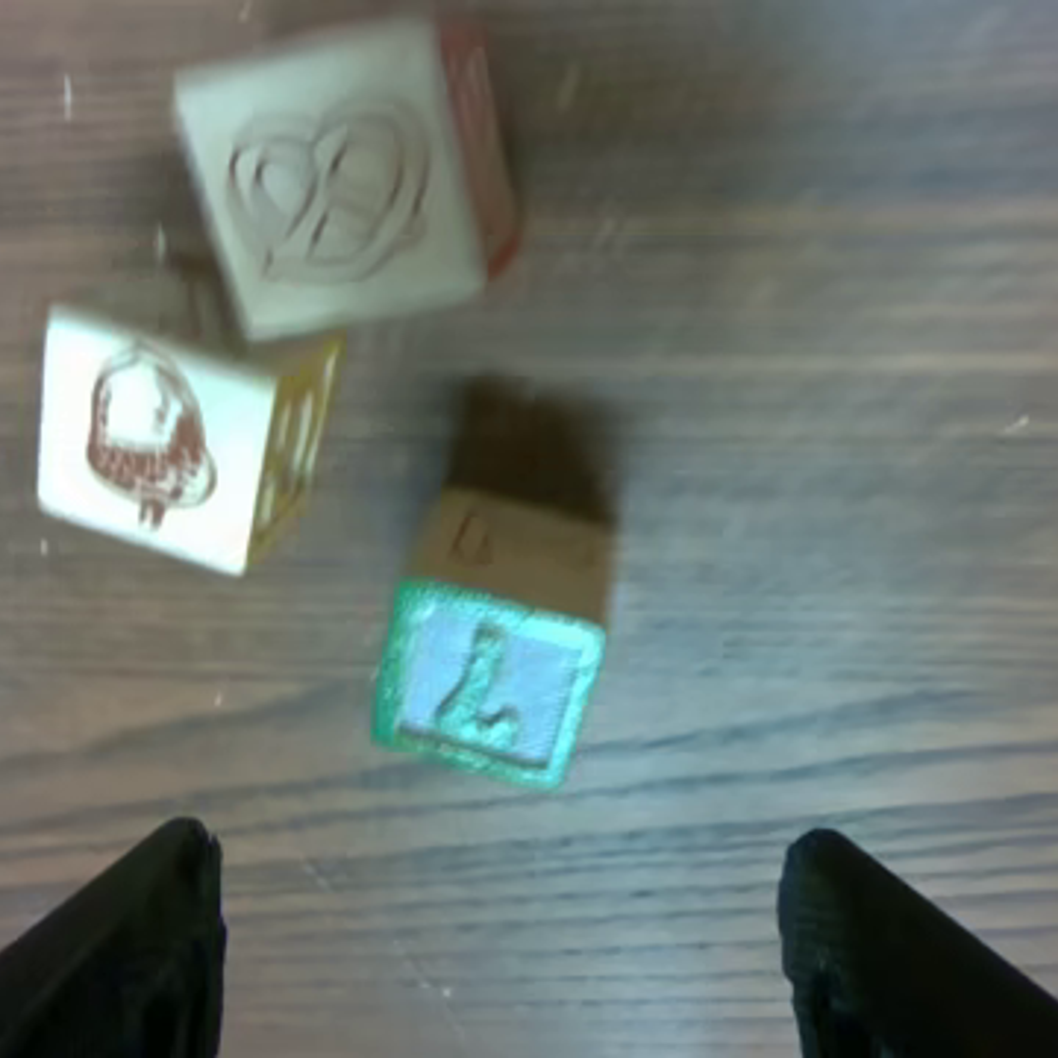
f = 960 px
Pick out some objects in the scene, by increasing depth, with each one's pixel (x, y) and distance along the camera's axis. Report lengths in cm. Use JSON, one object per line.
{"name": "white wooden block", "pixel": [345, 174], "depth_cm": 10.6}
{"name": "white wooden block", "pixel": [166, 433], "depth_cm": 12.3}
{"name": "teal wooden block", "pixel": [495, 648], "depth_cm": 13.0}

